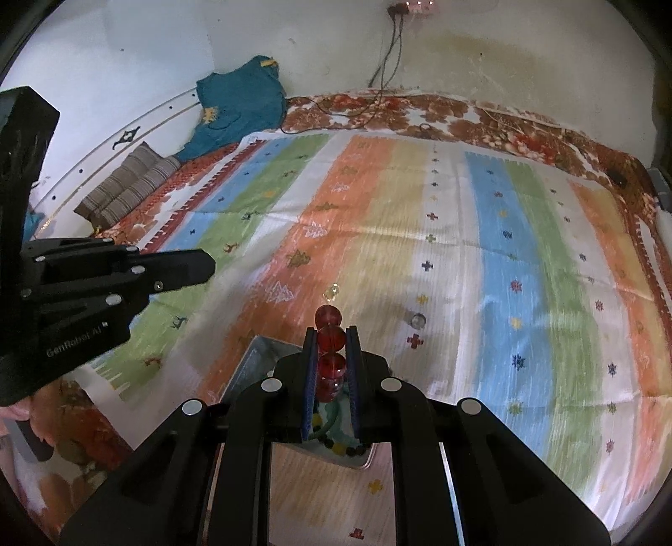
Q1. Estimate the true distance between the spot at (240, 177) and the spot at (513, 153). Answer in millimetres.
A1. 787 mm

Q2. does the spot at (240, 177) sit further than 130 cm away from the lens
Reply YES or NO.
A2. NO

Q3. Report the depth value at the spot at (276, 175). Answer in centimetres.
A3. 57.5 cm

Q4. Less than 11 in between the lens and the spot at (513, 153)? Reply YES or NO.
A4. NO

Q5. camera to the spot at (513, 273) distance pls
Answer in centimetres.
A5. 32.3 cm

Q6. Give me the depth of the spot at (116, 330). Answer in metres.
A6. 0.069 m

